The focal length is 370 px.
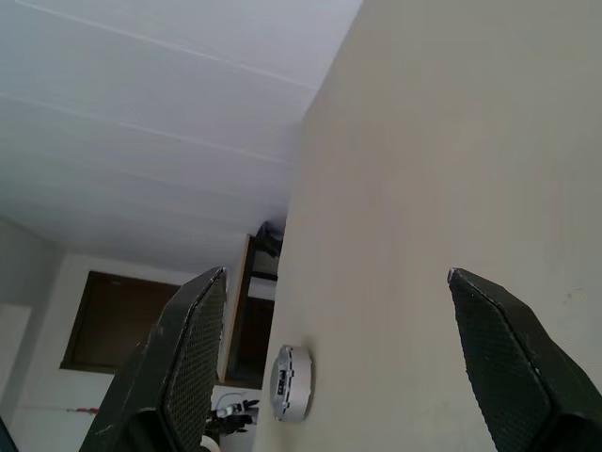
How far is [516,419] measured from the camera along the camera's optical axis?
7.2 centimetres

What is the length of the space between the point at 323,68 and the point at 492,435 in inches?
29.51

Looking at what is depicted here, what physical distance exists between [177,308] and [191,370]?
0.046 feet

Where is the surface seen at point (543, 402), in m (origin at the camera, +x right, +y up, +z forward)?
(0.043, -0.031, 0.064)

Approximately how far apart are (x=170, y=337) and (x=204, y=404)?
0.02 meters

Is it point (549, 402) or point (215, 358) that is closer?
point (549, 402)

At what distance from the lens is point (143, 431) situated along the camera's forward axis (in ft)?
0.21

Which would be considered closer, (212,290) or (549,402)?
(549,402)

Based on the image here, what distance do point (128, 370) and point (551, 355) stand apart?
8.1 cm

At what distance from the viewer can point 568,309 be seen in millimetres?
153

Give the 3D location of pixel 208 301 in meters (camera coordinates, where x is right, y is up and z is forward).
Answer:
(-0.021, -0.018, 0.089)

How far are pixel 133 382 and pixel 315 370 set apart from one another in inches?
16.32

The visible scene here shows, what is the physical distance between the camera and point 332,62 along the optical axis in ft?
2.37

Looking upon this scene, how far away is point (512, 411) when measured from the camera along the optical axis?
7.4 cm

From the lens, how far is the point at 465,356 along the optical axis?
3.81 inches

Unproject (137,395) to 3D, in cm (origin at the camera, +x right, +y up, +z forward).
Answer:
(-2.8, -3.0, 6.5)

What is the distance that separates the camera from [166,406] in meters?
0.07

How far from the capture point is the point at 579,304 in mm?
149

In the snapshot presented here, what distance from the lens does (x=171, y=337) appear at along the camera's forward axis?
7.5 centimetres
